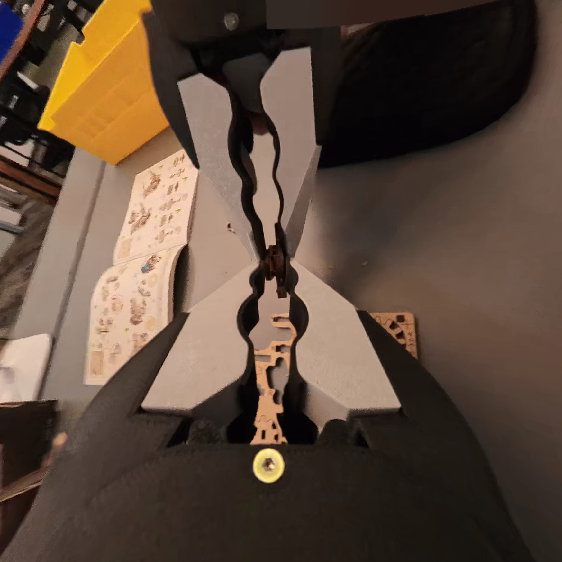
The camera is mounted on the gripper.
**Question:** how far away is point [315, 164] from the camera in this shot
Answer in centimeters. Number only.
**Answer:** 13.5

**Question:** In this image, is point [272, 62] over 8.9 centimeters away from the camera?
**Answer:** Yes.

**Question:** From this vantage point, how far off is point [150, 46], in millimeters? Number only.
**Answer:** 127

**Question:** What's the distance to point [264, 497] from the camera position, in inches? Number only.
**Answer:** 1.8

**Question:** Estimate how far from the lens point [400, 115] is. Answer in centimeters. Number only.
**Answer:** 18.2

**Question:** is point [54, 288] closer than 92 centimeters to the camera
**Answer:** Yes.

